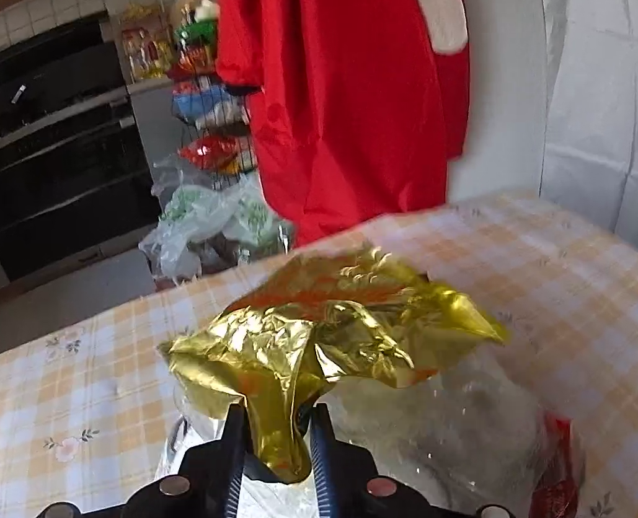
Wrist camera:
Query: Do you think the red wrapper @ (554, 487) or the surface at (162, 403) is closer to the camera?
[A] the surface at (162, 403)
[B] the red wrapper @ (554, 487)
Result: [B]
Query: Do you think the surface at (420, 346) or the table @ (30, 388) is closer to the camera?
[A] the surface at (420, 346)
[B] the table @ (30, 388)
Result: [A]
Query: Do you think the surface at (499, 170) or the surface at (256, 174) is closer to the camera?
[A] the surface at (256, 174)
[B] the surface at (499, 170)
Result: [B]
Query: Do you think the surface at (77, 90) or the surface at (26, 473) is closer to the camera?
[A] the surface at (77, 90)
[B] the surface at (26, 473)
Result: [B]
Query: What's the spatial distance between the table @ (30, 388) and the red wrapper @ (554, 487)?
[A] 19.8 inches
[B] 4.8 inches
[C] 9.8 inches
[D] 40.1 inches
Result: [A]
